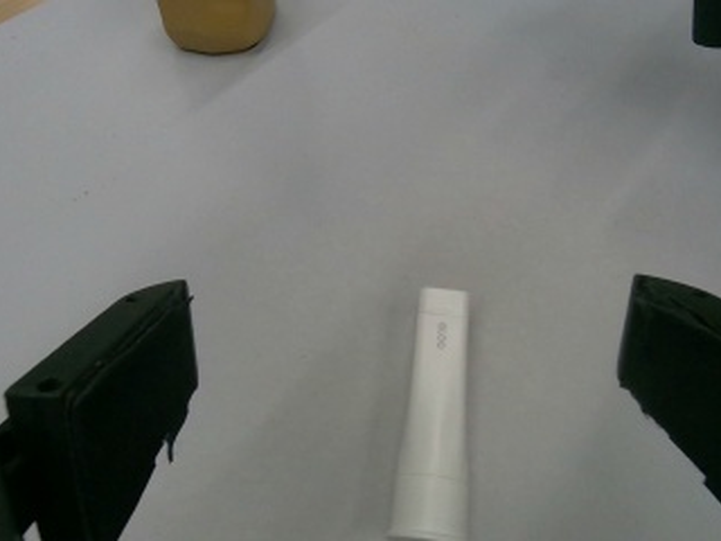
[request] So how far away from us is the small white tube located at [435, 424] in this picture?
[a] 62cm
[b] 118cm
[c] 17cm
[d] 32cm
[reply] c
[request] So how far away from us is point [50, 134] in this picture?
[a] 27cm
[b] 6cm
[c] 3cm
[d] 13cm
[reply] a
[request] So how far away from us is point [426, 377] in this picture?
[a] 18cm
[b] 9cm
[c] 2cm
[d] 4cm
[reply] a
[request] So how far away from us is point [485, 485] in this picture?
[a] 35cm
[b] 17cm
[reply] b
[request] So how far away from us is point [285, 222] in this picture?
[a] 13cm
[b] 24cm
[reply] b
